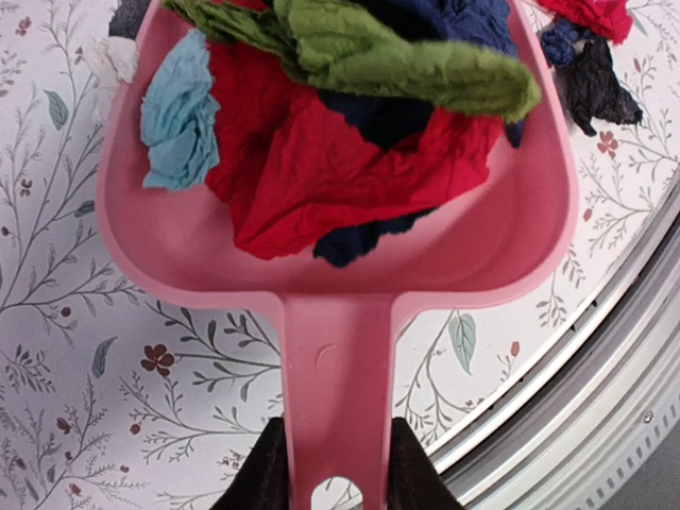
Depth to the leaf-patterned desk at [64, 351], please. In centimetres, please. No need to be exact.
The camera is 17 centimetres from the leaf-patterned desk at [64, 351].
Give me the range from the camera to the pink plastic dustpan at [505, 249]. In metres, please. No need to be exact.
Close to 0.10 metres.
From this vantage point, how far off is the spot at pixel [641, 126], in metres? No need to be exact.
Looks like 0.17 metres.
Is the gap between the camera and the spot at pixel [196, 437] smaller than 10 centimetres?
No
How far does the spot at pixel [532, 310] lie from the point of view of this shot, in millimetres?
174 millimetres from the camera.
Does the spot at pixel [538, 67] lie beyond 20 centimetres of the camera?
No
